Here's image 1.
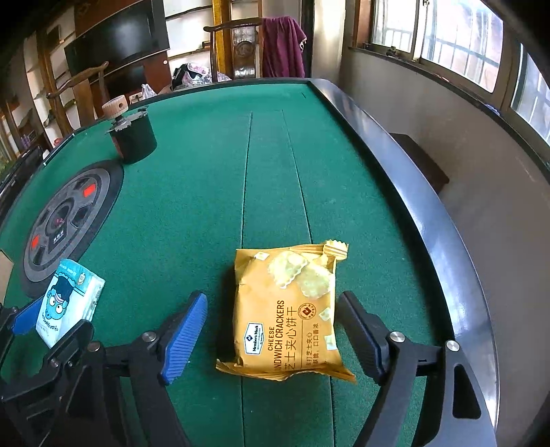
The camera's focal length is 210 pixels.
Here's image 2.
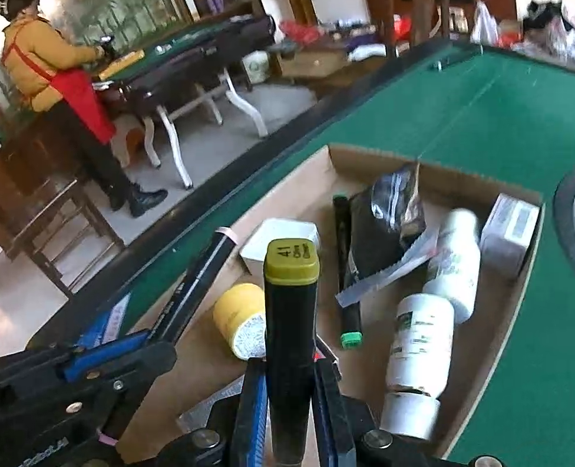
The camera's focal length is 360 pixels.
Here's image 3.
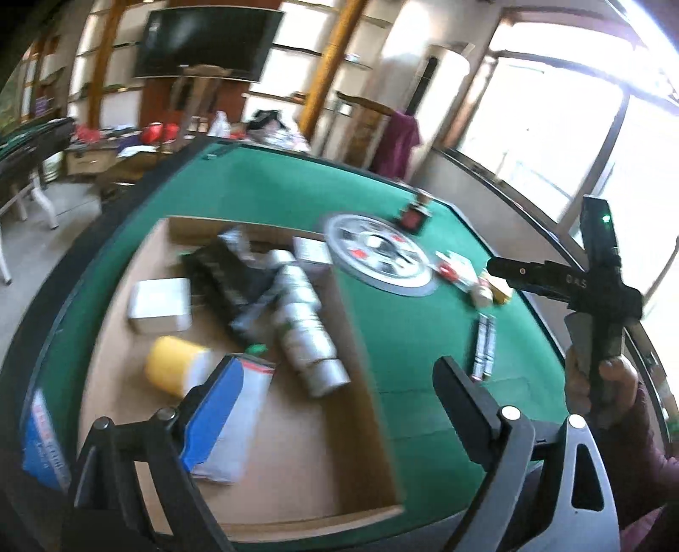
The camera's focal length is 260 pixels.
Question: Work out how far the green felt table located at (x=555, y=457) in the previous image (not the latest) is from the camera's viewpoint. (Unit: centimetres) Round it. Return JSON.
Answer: {"answer_cm": 12}

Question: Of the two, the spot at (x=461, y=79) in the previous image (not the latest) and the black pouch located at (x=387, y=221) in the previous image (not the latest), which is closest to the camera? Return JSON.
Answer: {"answer": "black pouch located at (x=387, y=221) in the previous image (not the latest)"}

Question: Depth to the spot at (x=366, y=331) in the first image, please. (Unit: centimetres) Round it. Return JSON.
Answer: {"answer_cm": 7}

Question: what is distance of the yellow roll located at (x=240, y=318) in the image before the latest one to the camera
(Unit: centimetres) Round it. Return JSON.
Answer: {"answer_cm": 19}

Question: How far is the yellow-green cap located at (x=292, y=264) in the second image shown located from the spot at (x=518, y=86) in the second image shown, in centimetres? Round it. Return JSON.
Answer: {"answer_cm": 51}

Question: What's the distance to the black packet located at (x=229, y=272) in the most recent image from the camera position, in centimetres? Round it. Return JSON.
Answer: {"answer_cm": 22}

